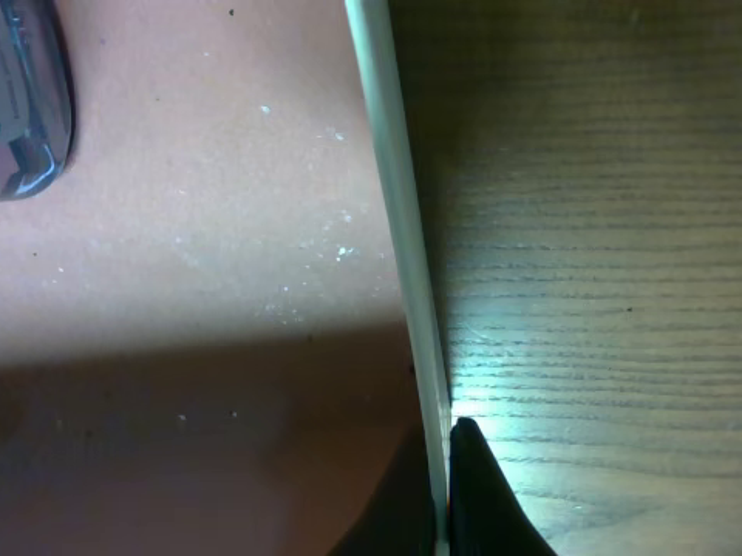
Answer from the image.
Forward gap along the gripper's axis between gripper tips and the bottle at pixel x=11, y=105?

2.4 in

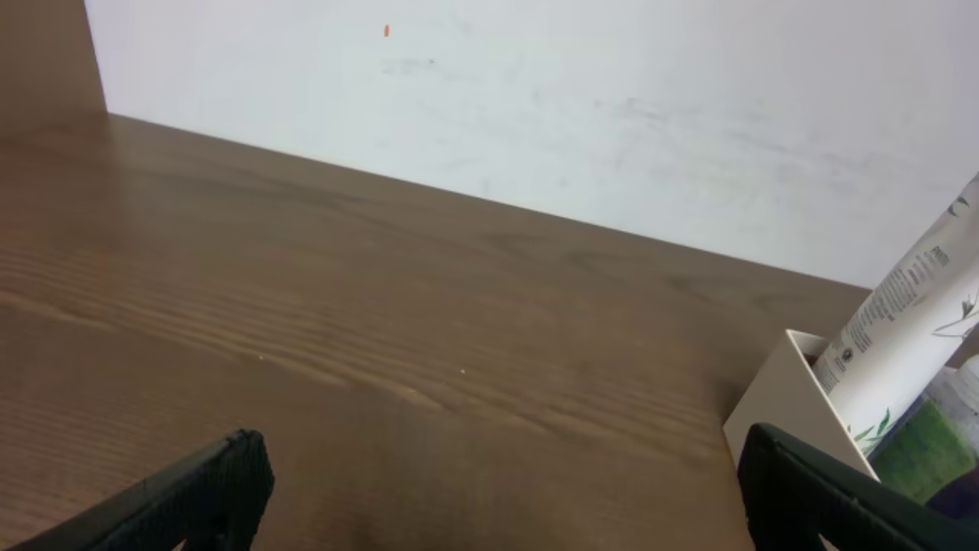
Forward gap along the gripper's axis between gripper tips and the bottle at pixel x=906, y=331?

5.3 in

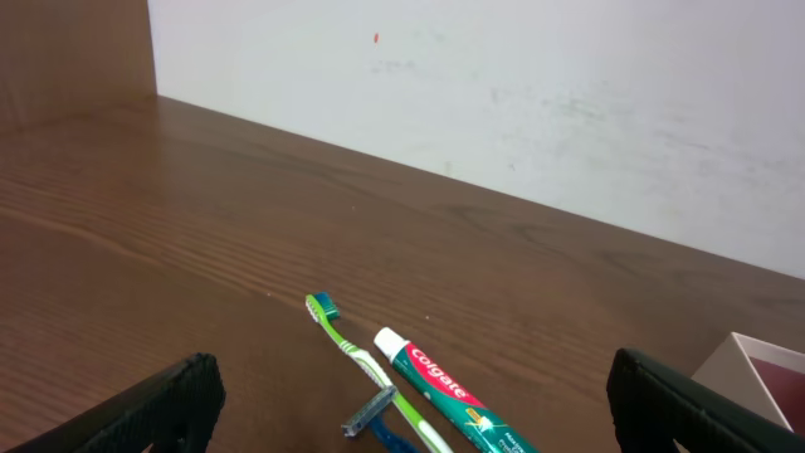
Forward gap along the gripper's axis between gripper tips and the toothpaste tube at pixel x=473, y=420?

4.3 in

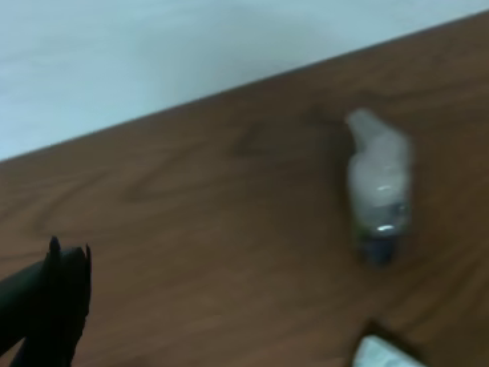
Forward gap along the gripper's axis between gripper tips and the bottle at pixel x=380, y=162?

8.2 in

